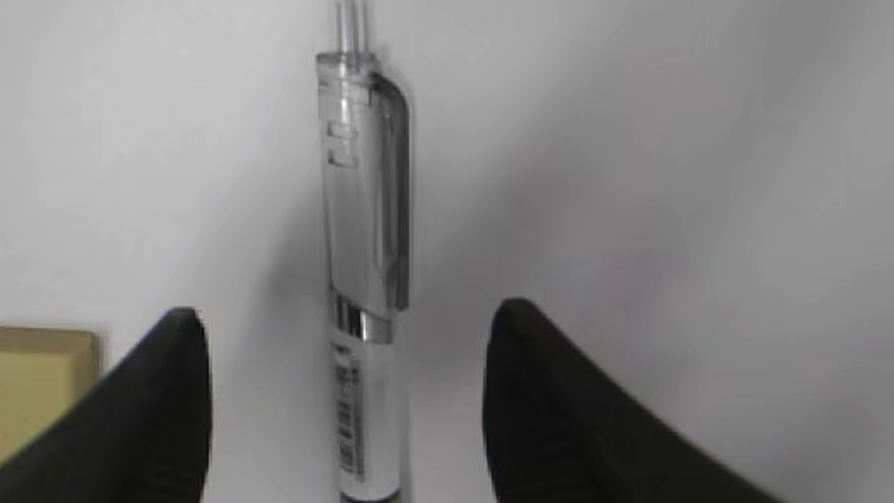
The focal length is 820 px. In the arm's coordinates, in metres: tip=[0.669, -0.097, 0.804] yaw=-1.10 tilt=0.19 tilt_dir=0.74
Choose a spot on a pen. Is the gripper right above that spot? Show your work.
Pen: at (361, 106)
Going straight down, the gripper lands at: (356, 287)
Error right in the picture ≈ 0.000 m
Error up in the picture ≈ 0.034 m
Picture right, in the arm's axes = (cos(yaw), sin(yaw)) = (cos(-1.10), sin(-1.10)) = (0.454, -0.891)
Picture up, in the arm's axes = (-sin(yaw), cos(yaw)) = (0.891, 0.454)
Move = error right * picture right + error up * picture up = 0.000 * (0.454, -0.891) + 0.034 * (0.891, 0.454) = (0.030, 0.015) m
New position = tip + move = (0.669, -0.097) + (0.030, 0.015) = (0.699, -0.082) m
Distance to move = sqrt(0.030^2 + 0.015^2) = 0.034 m
Lined up (within 0.02 m)? 0.034 >= 0.02, so no
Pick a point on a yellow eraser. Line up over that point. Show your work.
Yellow eraser: at (24, 375)
Going straight down, the gripper lands at: (356, 287)
Error right in the picture ≈ -0.060 m
Error up in the picture ≈ -0.015 m
Picture right, in the arm's axes = (cos(yaw), sin(yaw)) = (cos(-1.10), sin(-1.10)) = (0.454, -0.891)
Picture up, in the arm's axes = (-sin(yaw), cos(yaw)) = (0.891, 0.454)
Move = error right * picture right + error up * picture up = -0.060 * (0.454, -0.891) + (-0.015) * (0.891, 0.454) = (-0.041, 0.047) m
New position = tip + move = (0.669, -0.097) + (-0.041, 0.047) = (0.628, -0.050) m
Distance to move = sqrt((-0.041)^2 + 0.047^2) = 0.062 m
Lined up already (within 0.02 m)? 0.062 >= 0.02, so no
